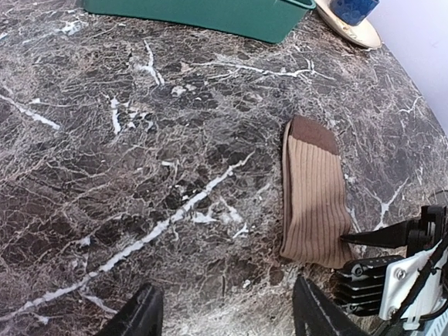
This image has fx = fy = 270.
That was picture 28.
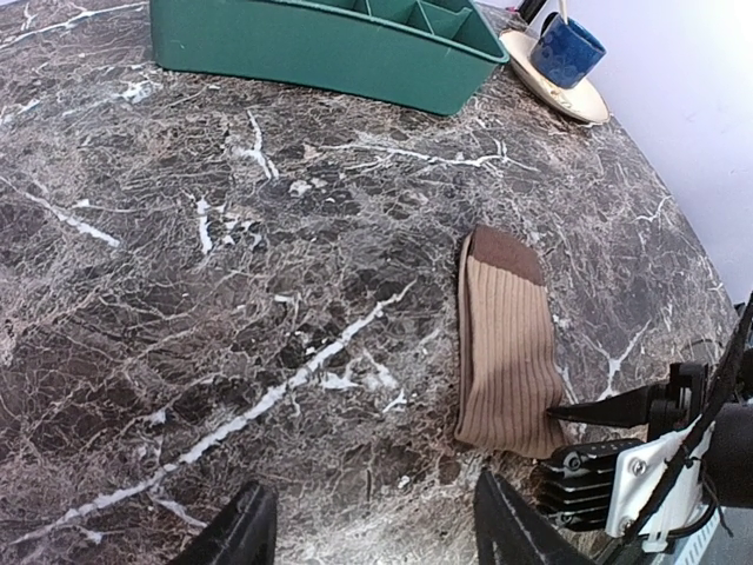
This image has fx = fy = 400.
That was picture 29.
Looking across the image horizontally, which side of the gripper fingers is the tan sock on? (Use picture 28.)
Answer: right
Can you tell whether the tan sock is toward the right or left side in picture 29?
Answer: right
